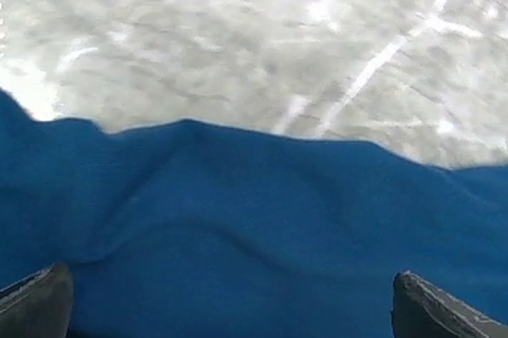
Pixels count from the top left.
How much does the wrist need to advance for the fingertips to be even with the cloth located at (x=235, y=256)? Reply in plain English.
The gripper's remaining advance to be level with the cloth located at (x=235, y=256) is 3.0 centimetres.
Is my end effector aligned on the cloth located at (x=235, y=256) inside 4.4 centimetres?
Yes.
